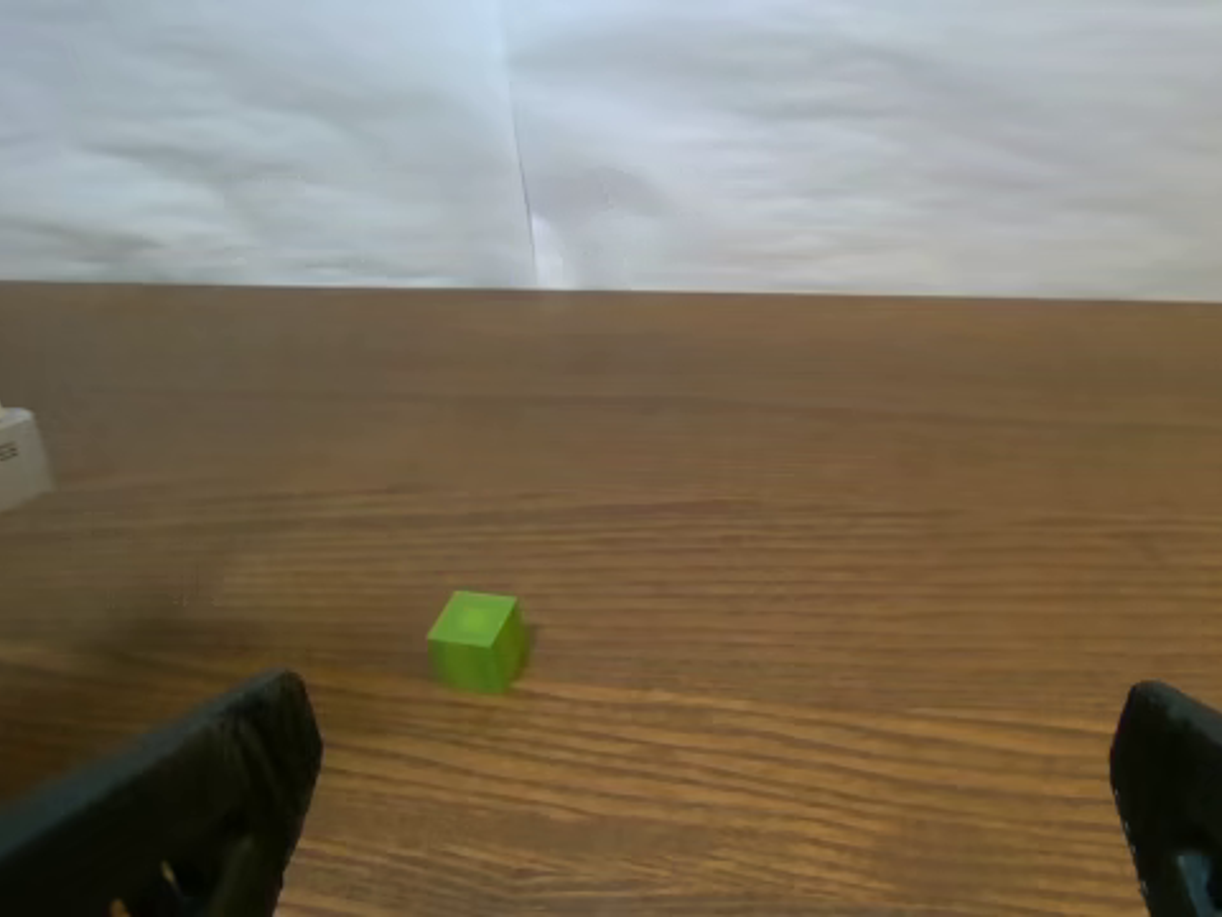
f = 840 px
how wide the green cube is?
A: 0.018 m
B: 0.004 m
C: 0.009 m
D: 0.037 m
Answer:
D
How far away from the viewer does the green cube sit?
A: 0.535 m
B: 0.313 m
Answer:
B
